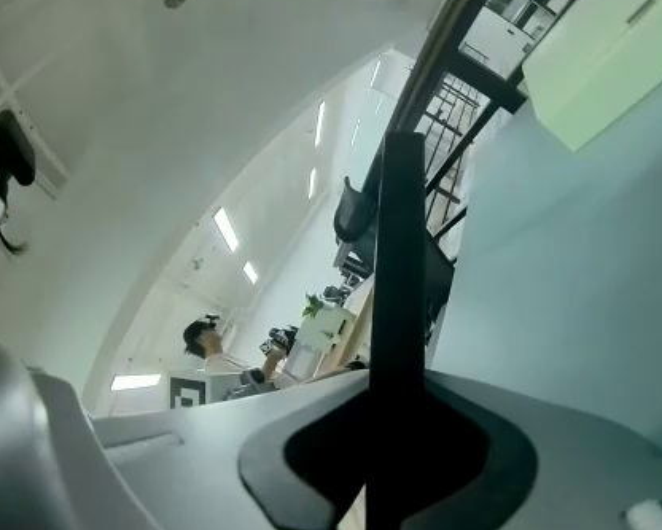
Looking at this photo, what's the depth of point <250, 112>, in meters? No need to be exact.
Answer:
2.15 meters.
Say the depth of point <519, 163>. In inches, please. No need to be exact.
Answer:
9 inches.
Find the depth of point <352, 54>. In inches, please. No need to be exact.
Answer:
109 inches.
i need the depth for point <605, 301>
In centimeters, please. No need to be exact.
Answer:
8 centimeters.
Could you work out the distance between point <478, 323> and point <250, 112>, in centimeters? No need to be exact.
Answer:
267 centimeters.
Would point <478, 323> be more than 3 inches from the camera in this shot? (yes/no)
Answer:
Yes.
